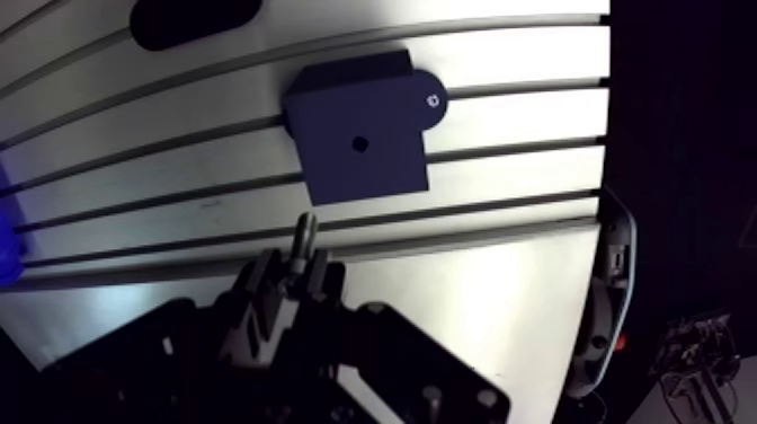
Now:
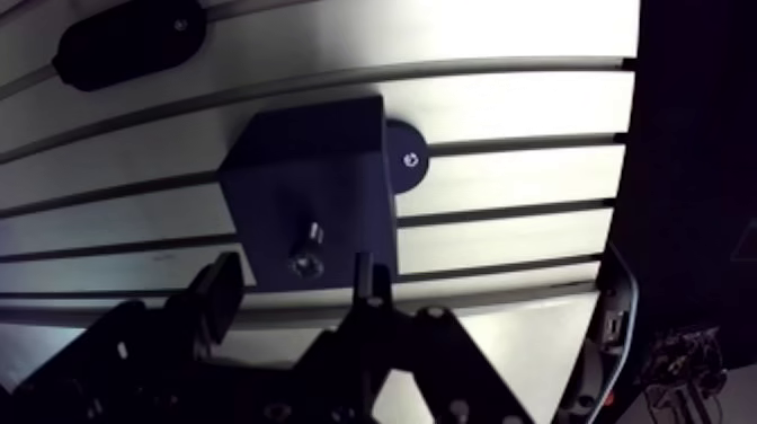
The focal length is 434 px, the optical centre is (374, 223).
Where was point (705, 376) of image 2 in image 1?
[719, 362]
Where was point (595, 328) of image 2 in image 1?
[600, 263]
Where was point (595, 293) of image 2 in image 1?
[597, 226]
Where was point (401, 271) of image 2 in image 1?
[426, 205]
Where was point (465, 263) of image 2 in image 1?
[481, 197]
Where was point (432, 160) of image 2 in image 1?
[449, 103]
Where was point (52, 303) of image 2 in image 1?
[95, 265]
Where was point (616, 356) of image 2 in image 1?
[622, 290]
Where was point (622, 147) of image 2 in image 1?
[606, 90]
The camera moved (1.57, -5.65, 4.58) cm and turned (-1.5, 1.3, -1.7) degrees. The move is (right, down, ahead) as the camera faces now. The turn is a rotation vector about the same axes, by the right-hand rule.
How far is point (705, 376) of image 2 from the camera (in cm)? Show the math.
In image 1: (719, 362)
Lens distortion: too large to triangulate
Estimated depth: about 165.5 cm
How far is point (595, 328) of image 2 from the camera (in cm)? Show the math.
In image 1: (600, 263)
Lens distortion: too large to triangulate
Estimated depth: about 34.2 cm
